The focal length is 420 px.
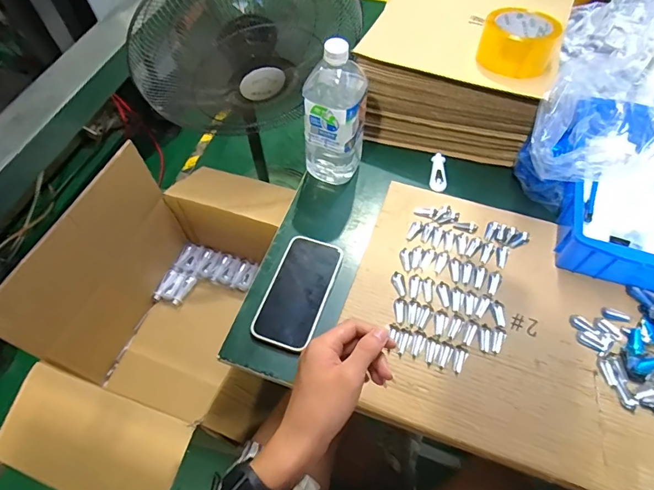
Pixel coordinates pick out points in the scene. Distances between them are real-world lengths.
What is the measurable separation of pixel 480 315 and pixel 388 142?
0.336 meters

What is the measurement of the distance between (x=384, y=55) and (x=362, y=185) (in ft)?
0.660

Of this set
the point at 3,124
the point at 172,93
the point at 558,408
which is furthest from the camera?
the point at 3,124

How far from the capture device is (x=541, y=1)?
71.2 centimetres

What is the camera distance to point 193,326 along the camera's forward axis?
97.6 cm

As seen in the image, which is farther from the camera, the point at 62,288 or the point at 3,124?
the point at 3,124

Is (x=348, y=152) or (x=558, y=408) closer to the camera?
(x=558, y=408)

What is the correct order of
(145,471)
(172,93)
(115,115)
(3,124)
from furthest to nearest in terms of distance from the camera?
1. (115,115)
2. (3,124)
3. (172,93)
4. (145,471)

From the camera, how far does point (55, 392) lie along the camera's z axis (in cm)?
70.2

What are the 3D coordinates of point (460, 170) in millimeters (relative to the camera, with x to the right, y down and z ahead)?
(224, -124, 708)

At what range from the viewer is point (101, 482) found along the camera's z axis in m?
0.680

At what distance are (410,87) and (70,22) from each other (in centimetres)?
150.8

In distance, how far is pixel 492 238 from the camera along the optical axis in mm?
625

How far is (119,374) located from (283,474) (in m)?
0.690

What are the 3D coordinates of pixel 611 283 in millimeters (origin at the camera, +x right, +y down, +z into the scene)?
(397, 54, 591)

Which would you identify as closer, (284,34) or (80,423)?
(80,423)

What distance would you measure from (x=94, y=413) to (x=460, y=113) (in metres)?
0.770

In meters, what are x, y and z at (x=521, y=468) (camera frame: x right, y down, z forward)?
(0.217, 0.250, 0.471)

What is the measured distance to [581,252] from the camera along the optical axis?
0.561m

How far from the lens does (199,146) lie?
1.680 m

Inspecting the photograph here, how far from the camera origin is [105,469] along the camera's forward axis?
684 millimetres

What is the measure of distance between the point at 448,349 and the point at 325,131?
1.117ft

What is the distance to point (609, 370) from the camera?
1.720ft
